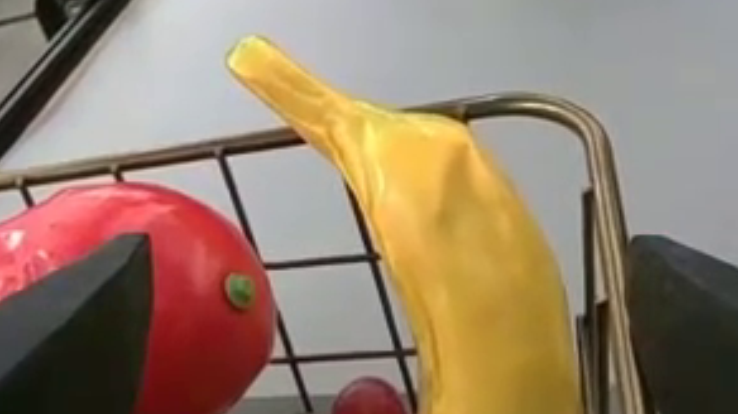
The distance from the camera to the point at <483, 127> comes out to 36.1 centimetres.
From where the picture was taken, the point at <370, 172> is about 16.3 centimetres away.
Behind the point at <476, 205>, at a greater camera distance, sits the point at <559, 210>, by 15.0 centimetres.
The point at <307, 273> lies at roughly 32.8 centimetres from the camera.
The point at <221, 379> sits 16.4 centimetres from the camera.
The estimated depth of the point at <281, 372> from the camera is 29.4 centimetres.
